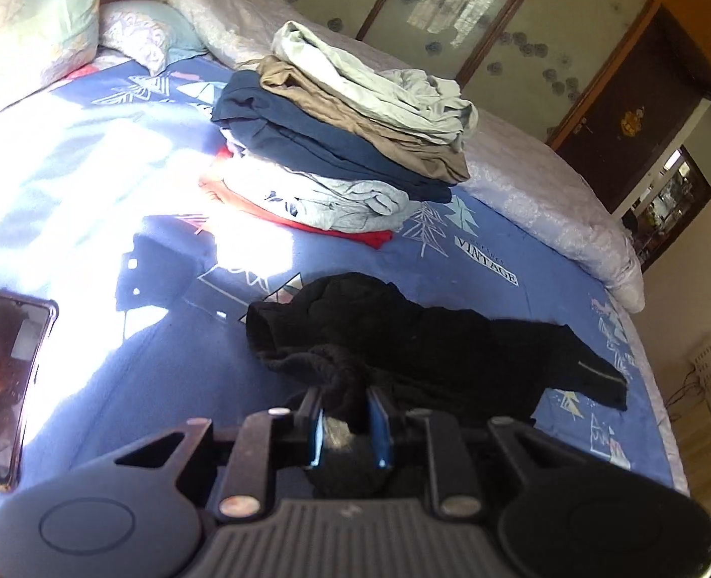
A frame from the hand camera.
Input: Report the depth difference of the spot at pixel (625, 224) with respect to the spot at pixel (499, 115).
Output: 23.8 inches
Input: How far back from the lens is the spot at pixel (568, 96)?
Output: 69.7 inches
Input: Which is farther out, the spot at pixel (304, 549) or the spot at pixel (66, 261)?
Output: The spot at pixel (66, 261)
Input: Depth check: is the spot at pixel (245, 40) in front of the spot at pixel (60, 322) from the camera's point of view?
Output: No
